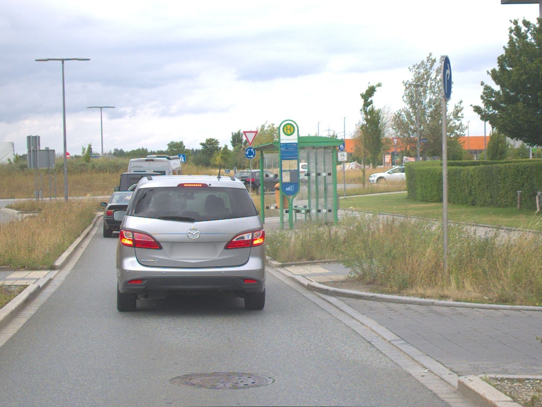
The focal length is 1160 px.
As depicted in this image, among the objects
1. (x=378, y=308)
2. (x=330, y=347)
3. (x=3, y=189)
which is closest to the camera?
(x=330, y=347)

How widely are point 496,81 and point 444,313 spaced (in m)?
22.0

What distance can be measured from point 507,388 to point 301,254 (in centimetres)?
1303

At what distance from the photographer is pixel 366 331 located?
38.8ft

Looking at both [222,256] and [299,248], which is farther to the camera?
[299,248]

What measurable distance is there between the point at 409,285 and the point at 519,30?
64.6 feet

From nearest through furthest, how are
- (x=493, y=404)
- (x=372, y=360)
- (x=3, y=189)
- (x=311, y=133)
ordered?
1. (x=493, y=404)
2. (x=372, y=360)
3. (x=311, y=133)
4. (x=3, y=189)

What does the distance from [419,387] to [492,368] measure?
1.00m

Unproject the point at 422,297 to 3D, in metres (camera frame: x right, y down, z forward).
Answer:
(1.93, 1.18, 14.75)

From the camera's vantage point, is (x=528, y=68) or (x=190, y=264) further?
(x=528, y=68)

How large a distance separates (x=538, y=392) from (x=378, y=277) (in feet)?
26.7

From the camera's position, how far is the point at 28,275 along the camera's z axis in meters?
18.9

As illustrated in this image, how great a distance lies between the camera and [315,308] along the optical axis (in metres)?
14.1

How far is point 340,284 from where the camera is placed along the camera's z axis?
16407 millimetres

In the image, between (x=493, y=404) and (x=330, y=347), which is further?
(x=330, y=347)

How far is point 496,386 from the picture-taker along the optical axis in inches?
318

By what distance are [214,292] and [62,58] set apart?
43523 mm

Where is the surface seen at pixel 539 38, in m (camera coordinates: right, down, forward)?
(7.75, -4.71, 33.42)

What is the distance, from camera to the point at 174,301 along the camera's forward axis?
13.0 m

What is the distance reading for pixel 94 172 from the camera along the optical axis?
7131 cm

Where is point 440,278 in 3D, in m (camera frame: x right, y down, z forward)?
(2.25, 0.99, 15.43)

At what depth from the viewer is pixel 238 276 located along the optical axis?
41.7ft

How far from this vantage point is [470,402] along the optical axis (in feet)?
26.3
